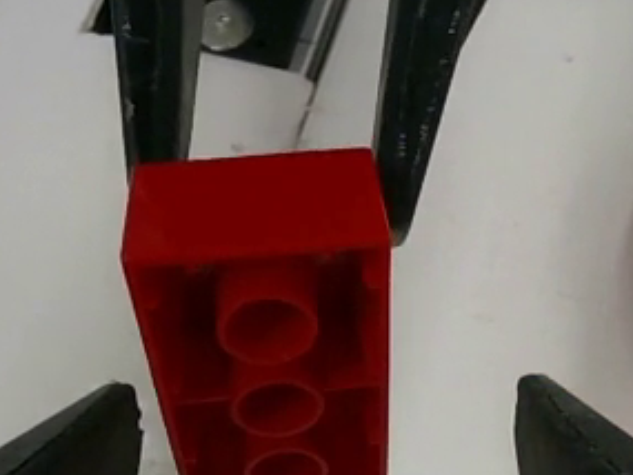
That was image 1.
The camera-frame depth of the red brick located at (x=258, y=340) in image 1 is 4.6 inches.
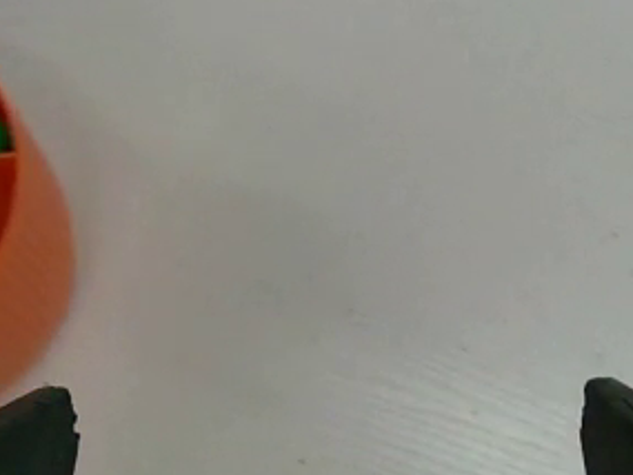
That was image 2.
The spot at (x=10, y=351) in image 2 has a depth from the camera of 13.0 inches.
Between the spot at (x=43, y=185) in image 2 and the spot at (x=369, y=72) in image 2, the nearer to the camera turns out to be the spot at (x=43, y=185) in image 2.
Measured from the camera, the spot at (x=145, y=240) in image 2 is 15.7 inches away.
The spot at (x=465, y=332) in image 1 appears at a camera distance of 15.5 inches.
